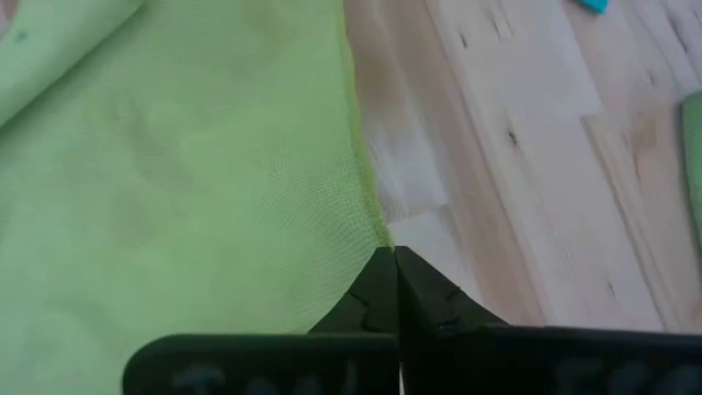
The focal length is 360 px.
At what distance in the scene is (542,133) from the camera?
242mm

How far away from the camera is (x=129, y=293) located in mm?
202

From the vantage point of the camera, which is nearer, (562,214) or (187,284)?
(187,284)

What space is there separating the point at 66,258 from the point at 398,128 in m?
0.212

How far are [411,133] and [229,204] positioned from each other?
0.123 m

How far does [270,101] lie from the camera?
0.710 ft

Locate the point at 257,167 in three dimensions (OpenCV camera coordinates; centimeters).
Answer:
(-5.6, -1.9, 20.9)

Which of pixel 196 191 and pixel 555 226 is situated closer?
pixel 196 191

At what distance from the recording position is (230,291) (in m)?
0.203

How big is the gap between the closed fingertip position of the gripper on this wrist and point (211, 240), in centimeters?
13.6

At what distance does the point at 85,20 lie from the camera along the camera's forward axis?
201mm

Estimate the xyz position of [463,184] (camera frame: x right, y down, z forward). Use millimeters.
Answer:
(72, -10, 233)

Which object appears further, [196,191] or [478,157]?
[478,157]

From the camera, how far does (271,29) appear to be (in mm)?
223

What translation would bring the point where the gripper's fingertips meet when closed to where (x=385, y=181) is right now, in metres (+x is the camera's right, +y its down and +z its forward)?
(0.010, -0.030, 0.119)

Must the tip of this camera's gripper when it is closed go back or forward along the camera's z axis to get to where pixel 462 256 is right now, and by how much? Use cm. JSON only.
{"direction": "forward", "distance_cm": 11.8}

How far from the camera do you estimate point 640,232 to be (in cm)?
24.0

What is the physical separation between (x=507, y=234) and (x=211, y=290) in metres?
0.186

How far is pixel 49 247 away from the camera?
20.1cm

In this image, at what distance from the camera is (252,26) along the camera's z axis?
0.727 ft

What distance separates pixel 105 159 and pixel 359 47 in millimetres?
172

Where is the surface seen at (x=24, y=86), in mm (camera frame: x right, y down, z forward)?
(-184, -64, 197)

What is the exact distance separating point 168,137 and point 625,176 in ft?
0.993

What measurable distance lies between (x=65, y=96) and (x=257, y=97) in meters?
0.113

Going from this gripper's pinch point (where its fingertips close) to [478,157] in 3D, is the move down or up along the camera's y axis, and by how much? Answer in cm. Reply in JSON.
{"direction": "up", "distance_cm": 4.7}
